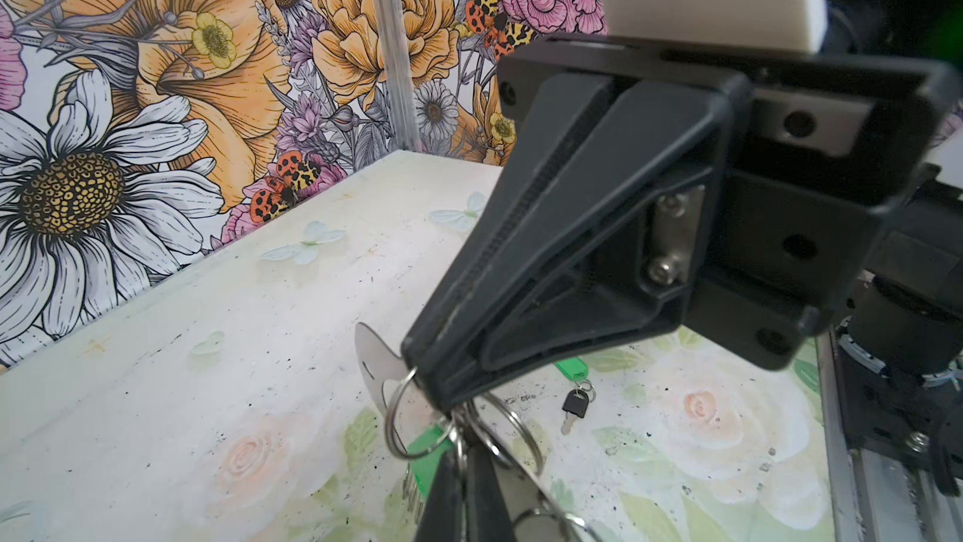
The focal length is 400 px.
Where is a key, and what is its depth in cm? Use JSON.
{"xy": [576, 401], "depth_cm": 33.5}
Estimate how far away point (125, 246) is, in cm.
53.0
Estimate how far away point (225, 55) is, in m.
0.584
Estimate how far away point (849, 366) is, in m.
0.328
